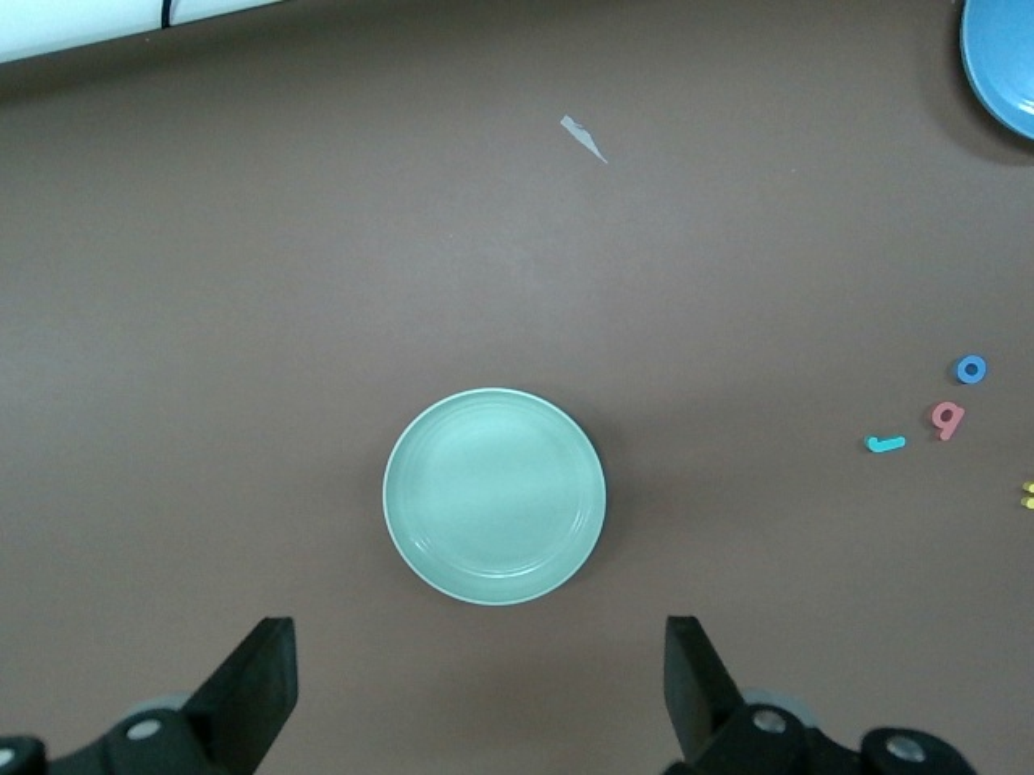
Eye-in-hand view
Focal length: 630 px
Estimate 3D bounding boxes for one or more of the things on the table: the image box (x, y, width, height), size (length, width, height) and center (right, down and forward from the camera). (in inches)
mint green plate: [383, 389, 223, 216]; [7.6, 7.5, 0.8]; [-0.8, 3.9, 22.3] in

